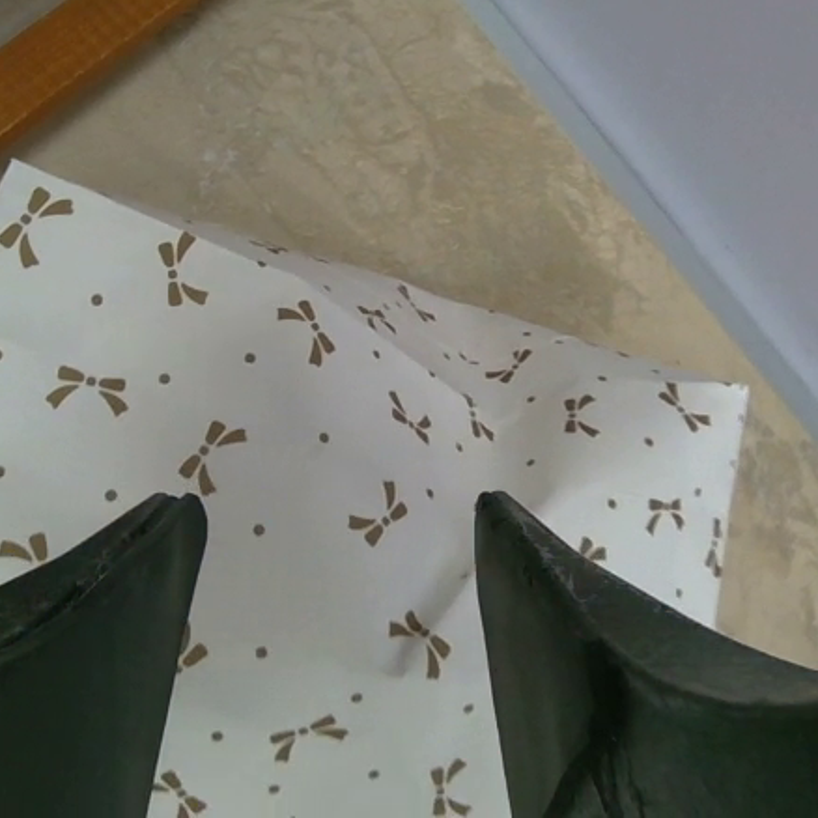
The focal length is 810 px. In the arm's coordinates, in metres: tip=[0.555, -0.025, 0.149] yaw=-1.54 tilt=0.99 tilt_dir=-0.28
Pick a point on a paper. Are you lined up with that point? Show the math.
Paper: pixel (172, 359)
Going straight down, the gripper lands at: (266, 495)
Offset right in the image ≈ -0.019 m
Offset up in the image ≈ 0.032 m
Image right, in the arm's axes = (cos(yaw), sin(yaw)) = (cos(-1.54), sin(-1.54)) = (0.031, -1.000)
Image up, in the arm's axes = (-sin(yaw), cos(yaw)) = (1.000, 0.031)
Move = offset right × image right + offset up × image up = -0.019 × (0.031, -1.000) + 0.032 × (1.000, 0.031) = (0.031, 0.020) m
New position = tip + move = (0.555, -0.025) + (0.031, 0.020) = (0.586, -0.005) m
Distance to move = √(0.031² + 0.020²) = 0.037 m
Lined up (within 0.02 m)? 0.037 ≥ 0.02, so no
